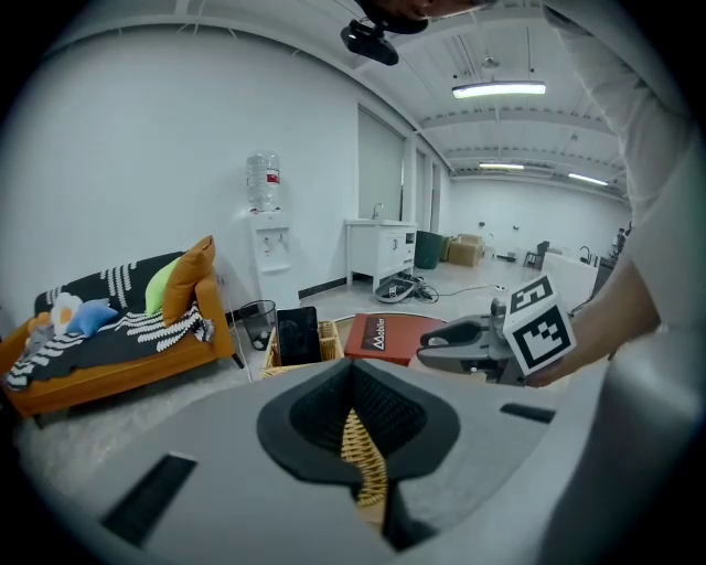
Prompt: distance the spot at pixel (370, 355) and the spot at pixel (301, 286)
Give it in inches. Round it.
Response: 61 in

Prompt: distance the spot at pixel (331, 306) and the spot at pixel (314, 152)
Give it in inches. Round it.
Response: 63 in

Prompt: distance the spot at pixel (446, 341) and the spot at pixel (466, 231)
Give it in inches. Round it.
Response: 271 in

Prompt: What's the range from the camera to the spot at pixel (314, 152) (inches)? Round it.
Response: 57 in

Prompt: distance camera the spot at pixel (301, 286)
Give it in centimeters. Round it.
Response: 175 cm

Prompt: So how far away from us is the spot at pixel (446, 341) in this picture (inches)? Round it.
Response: 10 in

